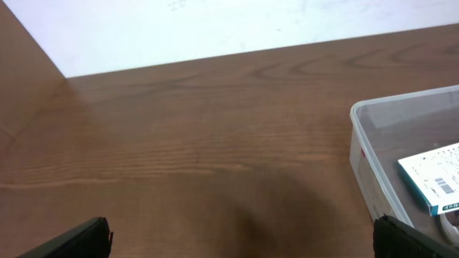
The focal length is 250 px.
**How far would the fingers have to move in a straight line to touch the box at x=412, y=123 in mm? Tell me briefly.**
Right now, the box at x=412, y=123 is 334 mm from the gripper tips.

